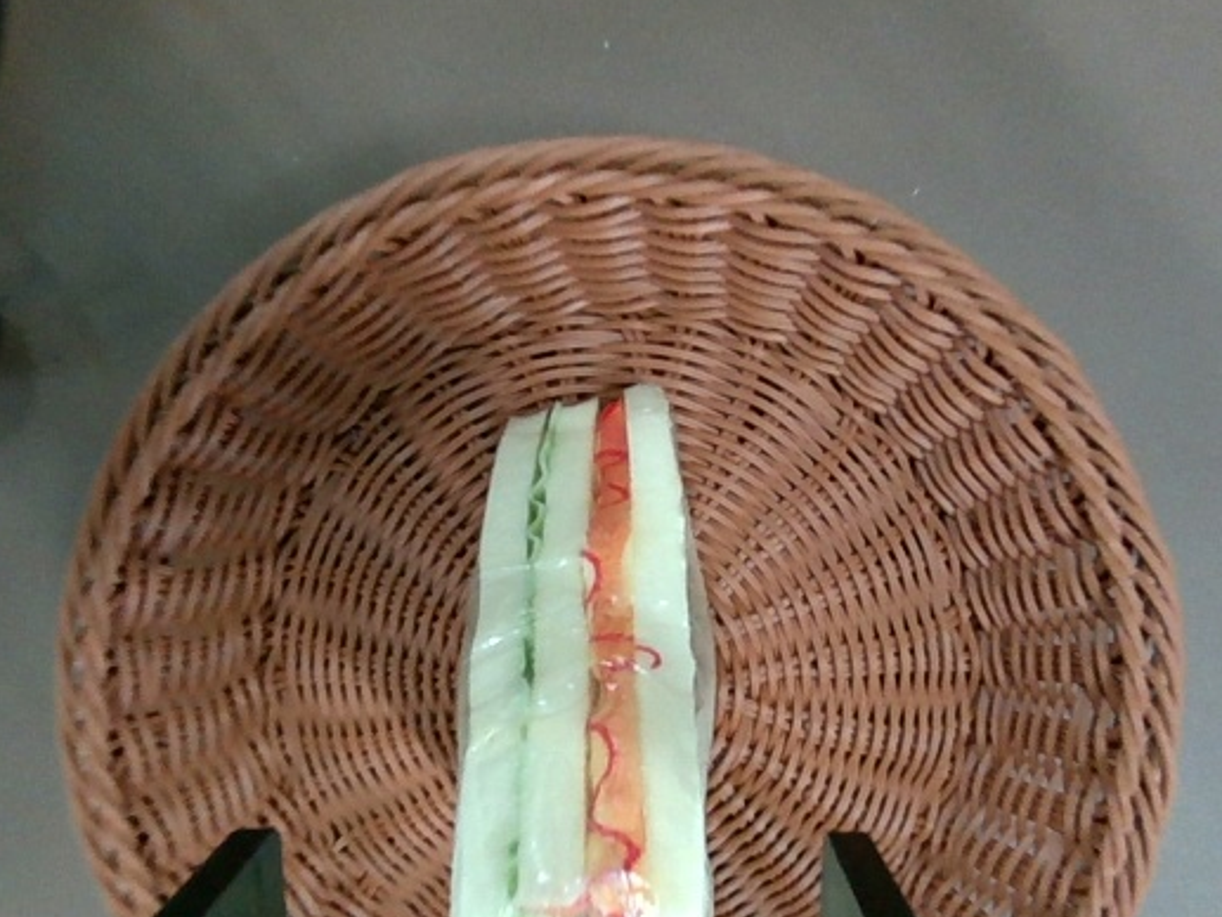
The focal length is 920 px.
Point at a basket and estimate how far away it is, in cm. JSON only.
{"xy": [927, 563], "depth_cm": 27.3}
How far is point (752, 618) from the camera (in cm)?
28.0
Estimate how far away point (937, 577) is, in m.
0.273
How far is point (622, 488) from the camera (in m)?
0.219
